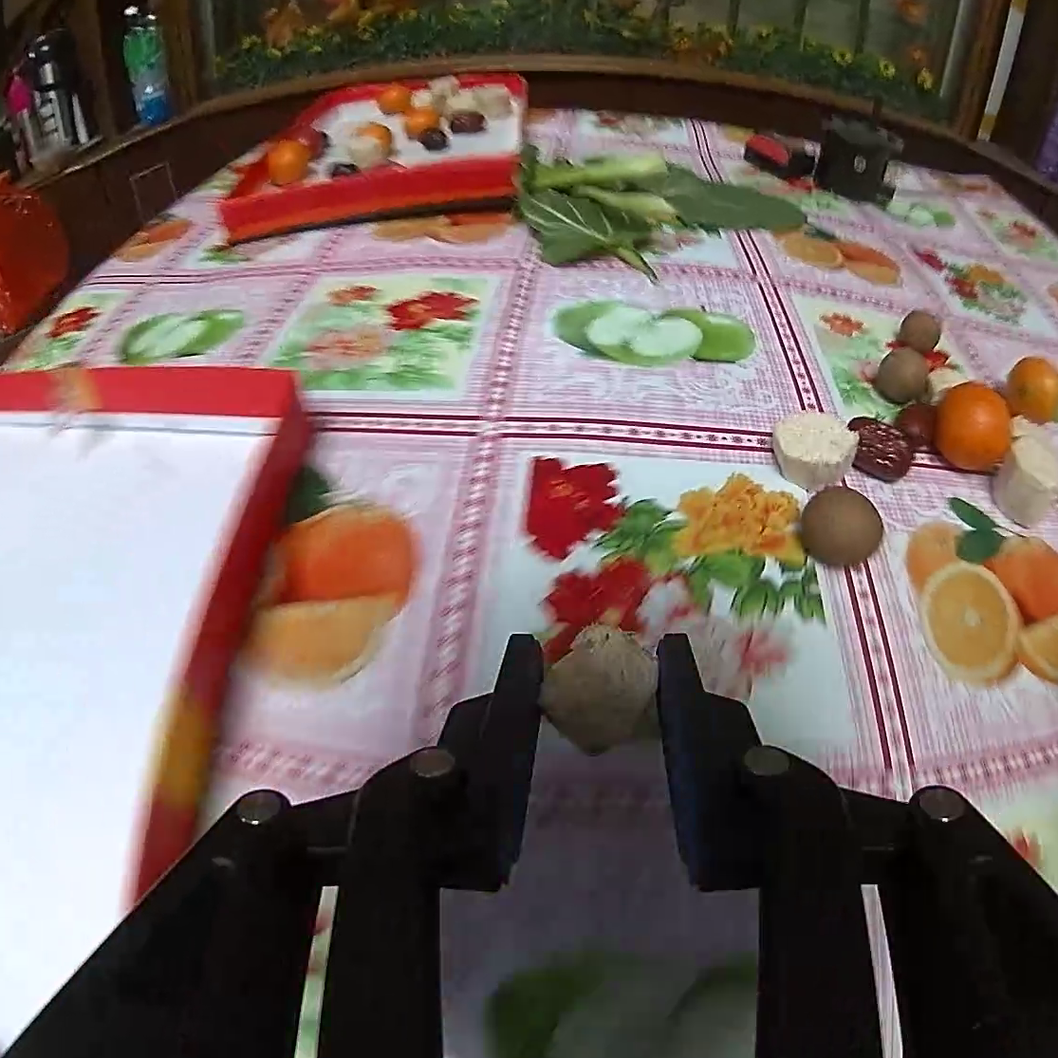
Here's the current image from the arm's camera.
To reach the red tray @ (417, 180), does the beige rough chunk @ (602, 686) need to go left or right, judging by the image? left
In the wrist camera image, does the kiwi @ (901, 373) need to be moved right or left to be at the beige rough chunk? left
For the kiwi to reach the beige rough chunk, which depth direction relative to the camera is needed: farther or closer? closer
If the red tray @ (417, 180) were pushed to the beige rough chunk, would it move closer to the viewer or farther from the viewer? closer
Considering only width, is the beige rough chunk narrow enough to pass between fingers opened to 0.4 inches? No.
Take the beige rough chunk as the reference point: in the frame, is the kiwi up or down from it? up
